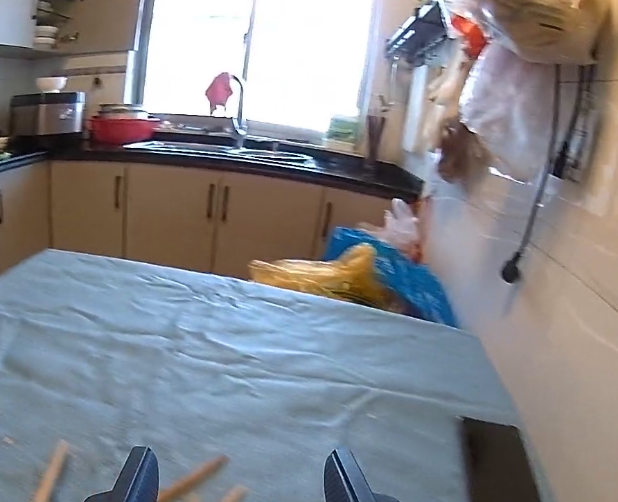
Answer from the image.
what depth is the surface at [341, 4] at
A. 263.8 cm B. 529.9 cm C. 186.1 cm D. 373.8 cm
C. 186.1 cm
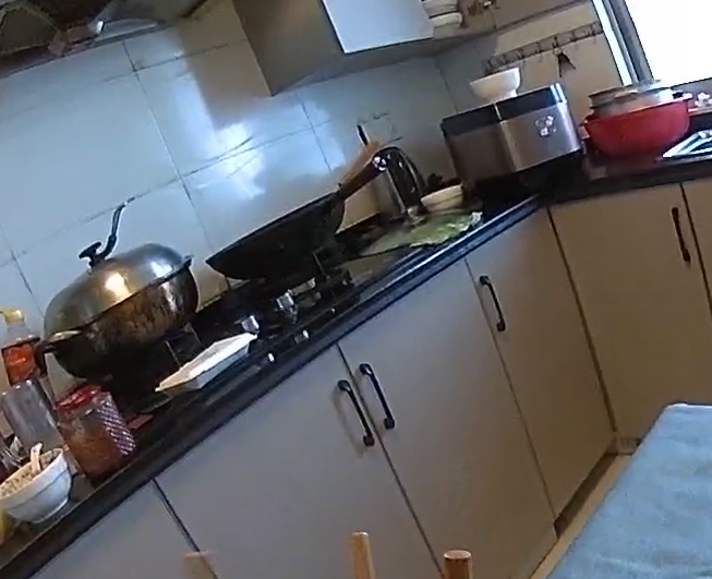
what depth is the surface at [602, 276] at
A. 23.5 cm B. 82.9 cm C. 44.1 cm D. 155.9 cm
D. 155.9 cm
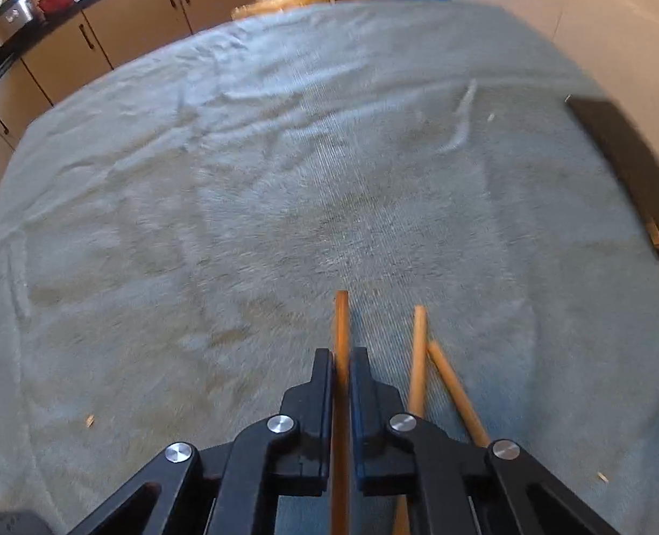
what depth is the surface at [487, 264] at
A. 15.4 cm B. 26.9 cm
A. 15.4 cm
